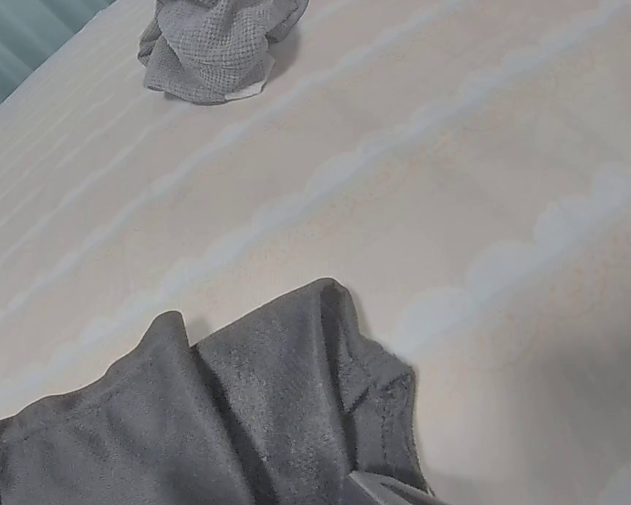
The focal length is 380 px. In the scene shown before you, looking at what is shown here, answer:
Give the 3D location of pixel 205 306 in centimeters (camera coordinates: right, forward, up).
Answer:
(-4.5, 15.5, -2.3)

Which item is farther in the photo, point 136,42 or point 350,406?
point 136,42

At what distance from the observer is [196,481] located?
95mm

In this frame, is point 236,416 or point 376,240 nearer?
point 236,416

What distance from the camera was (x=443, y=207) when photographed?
14.7cm

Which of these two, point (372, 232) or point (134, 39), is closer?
point (372, 232)

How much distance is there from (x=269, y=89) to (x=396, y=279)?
0.156 metres

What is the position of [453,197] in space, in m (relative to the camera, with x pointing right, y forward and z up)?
(0.052, 0.148, 0.020)

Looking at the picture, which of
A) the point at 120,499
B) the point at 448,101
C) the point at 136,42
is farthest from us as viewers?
the point at 136,42

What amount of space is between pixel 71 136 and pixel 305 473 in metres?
0.401

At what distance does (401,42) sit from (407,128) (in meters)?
0.076

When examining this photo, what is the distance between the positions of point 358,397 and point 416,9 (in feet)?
0.766

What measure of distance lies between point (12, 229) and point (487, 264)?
37.2cm

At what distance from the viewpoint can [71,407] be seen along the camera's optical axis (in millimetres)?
124

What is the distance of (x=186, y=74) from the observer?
0.242 metres

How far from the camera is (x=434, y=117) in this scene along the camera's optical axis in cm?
17.4

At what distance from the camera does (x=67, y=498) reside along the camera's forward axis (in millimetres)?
96

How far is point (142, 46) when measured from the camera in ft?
1.139

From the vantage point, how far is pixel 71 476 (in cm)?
10.1

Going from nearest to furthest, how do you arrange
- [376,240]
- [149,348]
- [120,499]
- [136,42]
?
[120,499]
[149,348]
[376,240]
[136,42]

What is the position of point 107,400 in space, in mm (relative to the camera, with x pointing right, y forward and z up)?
(-75, 121, -56)

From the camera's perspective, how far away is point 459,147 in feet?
0.524

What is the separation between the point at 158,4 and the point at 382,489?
1.115 feet
